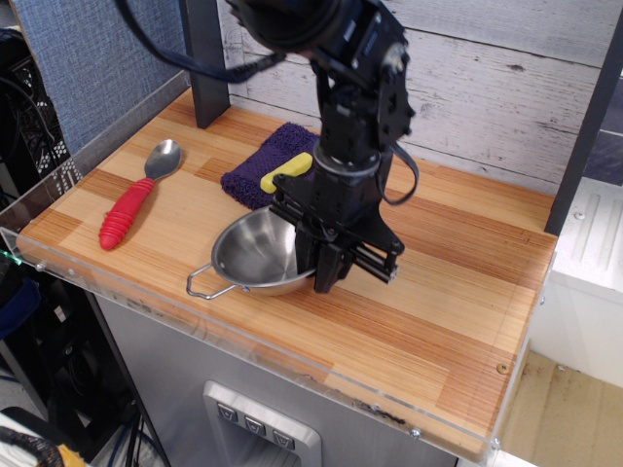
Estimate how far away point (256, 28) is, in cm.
23.1
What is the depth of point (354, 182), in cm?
34.7
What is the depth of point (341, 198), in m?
0.35
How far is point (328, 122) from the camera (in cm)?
33.2
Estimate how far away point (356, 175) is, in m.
0.34
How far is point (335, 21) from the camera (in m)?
0.23
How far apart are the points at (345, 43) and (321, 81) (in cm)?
6.3
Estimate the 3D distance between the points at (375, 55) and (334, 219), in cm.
11.8
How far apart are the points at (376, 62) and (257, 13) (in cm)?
7.2
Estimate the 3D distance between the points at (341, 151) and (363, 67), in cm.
6.9
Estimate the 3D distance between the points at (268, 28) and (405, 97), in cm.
11.6
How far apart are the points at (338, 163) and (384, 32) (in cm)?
8.7
